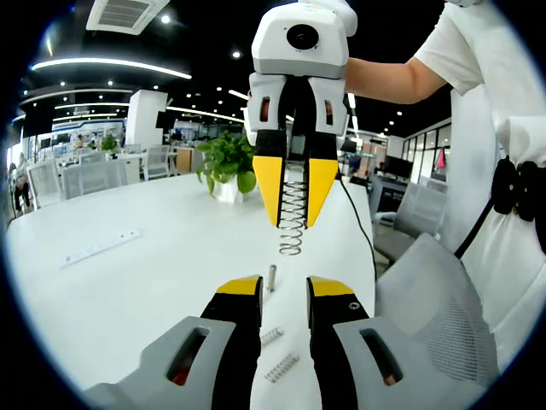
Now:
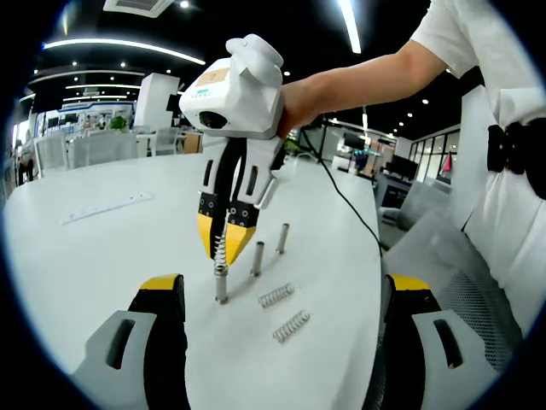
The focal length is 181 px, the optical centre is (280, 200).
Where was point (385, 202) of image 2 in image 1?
[381, 205]
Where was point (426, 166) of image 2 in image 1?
[419, 162]
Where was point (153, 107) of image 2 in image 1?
[142, 124]
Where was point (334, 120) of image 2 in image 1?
hidden
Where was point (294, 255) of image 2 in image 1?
[286, 292]
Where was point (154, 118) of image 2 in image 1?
[145, 135]
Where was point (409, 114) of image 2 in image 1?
[399, 113]
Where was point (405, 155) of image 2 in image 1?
[398, 153]
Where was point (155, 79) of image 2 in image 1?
[143, 96]
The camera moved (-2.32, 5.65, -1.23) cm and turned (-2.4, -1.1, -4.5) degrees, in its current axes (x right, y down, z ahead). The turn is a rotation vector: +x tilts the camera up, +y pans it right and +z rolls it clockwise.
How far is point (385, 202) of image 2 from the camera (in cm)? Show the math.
Same point in image 1: (381, 205)
Lens distortion: too large to triangulate
Depth by eye ≈ 249.5 cm
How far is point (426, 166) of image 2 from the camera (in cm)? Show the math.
Same point in image 1: (419, 162)
Lens distortion: too large to triangulate
Depth by eye ≈ 401.7 cm
